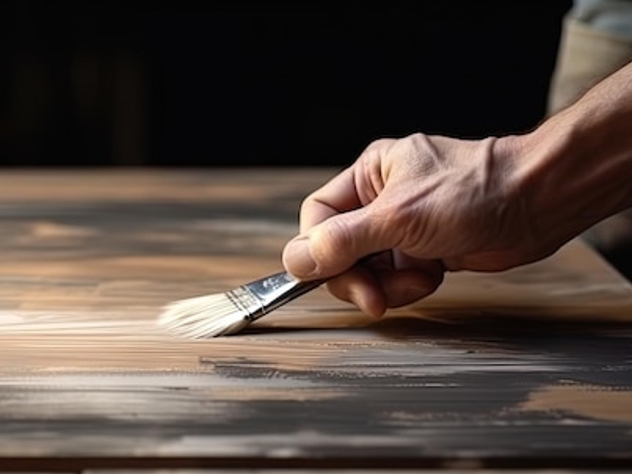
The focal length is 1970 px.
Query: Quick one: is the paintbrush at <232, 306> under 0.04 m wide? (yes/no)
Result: Yes.
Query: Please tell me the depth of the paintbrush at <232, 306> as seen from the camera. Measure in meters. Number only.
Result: 1.023
